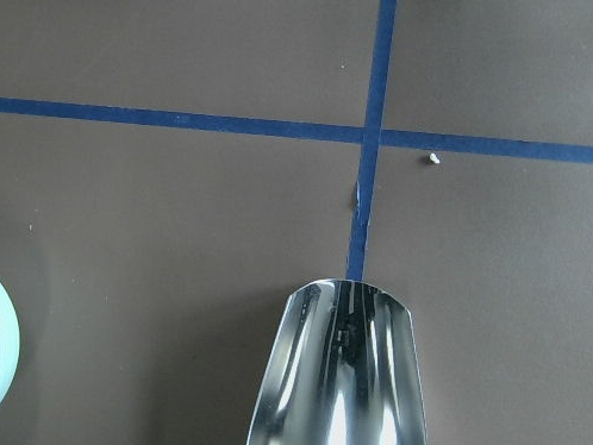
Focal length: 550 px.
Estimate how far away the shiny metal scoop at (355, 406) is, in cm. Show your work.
Actual size ≈ 9.3 cm
Edge pixels: (256, 406), (422, 406)
Size in the image = 422 - 256 = 166 px
Distance = focal length * actual size / size in the image = 550 * 9.3 / 166 = 30.8 cm
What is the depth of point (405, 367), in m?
0.315
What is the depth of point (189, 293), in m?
0.352
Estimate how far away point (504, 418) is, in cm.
32.3
